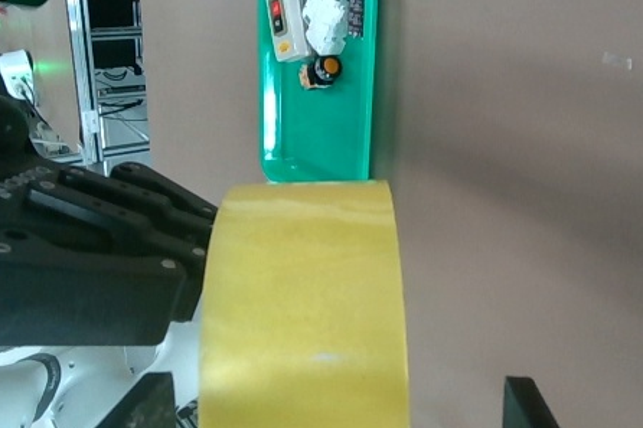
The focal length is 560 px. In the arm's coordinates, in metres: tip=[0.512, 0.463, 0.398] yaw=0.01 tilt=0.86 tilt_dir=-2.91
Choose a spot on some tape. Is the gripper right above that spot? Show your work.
Tape: at (303, 342)
Where the gripper would land: (344, 388)
Offset right in the picture ≈ -0.001 m
Offset up in the picture ≈ 0.021 m
Picture right, in the arm's axes = (cos(yaw), sin(yaw)) = (cos(0.01), sin(0.01)) = (1.000, 0.010)
Picture up, in the arm's axes = (-sin(yaw), cos(yaw)) = (-0.010, 1.000)
Move = offset right × picture right + offset up × picture up = -0.001 × (1.000, 0.010) + 0.021 × (-0.010, 1.000) = (-0.001, 0.021) m
Target = tip + move = (0.512, 0.463) + (-0.001, 0.021) = (0.511, 0.484) m
Length of the move = √((-0.001)² + 0.021²) = 0.021 m
Lined up (within 0.02 m)? 0.021 ≥ 0.02, so no
